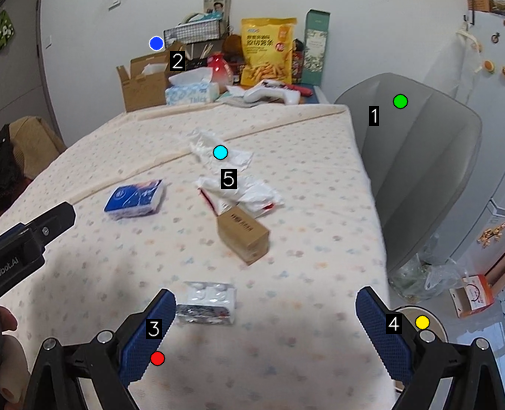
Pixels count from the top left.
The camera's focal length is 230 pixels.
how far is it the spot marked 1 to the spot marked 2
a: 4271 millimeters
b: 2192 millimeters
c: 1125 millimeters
c
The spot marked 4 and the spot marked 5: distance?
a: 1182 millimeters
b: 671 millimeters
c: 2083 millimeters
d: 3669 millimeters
b
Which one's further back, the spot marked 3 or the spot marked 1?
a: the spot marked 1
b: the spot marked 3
a
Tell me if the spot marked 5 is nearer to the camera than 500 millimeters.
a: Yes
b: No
a
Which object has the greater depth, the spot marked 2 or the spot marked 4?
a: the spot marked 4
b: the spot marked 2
b
